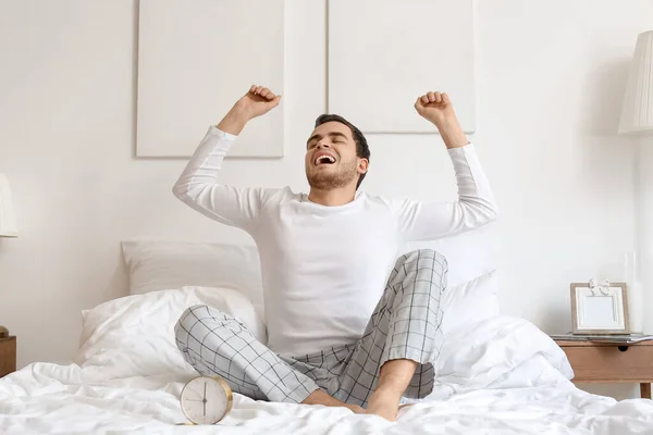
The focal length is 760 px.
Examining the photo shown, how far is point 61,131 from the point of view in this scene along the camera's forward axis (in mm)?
2959

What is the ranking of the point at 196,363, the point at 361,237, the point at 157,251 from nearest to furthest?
1. the point at 196,363
2. the point at 361,237
3. the point at 157,251

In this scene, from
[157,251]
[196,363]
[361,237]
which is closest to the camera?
[196,363]

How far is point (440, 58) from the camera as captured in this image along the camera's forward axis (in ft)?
9.56

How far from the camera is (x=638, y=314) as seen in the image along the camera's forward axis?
267cm

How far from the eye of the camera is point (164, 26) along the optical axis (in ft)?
9.67

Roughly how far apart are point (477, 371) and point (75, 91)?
1.90m

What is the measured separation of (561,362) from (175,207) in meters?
1.51

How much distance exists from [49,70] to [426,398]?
6.57ft

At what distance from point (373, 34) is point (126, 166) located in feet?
3.53

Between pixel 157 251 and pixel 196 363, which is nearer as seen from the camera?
pixel 196 363

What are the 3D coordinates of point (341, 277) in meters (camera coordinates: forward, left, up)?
(2.10, -0.04, -0.17)

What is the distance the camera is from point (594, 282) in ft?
8.84

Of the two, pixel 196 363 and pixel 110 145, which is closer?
pixel 196 363

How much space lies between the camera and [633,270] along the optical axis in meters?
2.71

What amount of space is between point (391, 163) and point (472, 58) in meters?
0.51

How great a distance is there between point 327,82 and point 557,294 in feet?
3.91

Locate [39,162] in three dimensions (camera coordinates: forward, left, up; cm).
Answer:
(295, 111, 21)

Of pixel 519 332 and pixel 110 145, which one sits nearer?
pixel 519 332

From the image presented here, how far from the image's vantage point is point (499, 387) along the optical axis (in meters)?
1.98

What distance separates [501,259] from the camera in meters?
2.89

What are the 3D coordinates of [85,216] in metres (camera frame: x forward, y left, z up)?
(2.92, 0.92, 0.00)

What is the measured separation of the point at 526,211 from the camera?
9.53ft
